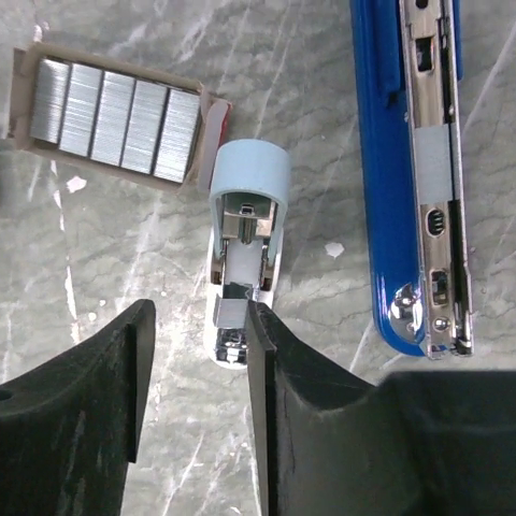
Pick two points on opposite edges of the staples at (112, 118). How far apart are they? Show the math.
Actual span ~ 3.4 cm
Edge pixels: (105, 161), (120, 74)
Span in pixels = sqrt((120 - 105)**2 + (161 - 74)**2) = 88 px
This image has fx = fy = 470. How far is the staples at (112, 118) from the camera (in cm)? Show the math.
Depth = focal length * actual span / span in pixels = 470 * 3.4 / 88 = 18.2 cm
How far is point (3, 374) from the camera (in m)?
0.228
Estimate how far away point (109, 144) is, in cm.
18.7
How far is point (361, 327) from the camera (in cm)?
20.2
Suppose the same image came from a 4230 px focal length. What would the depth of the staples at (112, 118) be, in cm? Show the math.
Depth = focal length * actual span / span in pixels = 4230 * 3.4 / 88 = 163.4 cm
